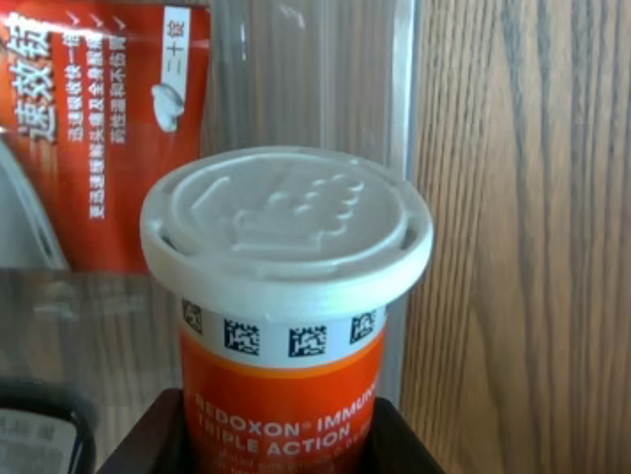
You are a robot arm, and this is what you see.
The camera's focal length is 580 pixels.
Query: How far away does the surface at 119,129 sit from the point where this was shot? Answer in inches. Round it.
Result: 5 inches, roughly.
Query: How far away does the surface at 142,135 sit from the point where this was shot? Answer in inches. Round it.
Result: 5 inches, roughly.
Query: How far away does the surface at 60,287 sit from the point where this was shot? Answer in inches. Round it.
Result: 7 inches, roughly.
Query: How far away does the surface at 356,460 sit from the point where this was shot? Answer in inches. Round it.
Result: 3 inches, roughly.
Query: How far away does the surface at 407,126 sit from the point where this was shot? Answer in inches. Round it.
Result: 8 inches, roughly.
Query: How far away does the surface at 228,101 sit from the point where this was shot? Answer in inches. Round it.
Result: 7 inches, roughly.
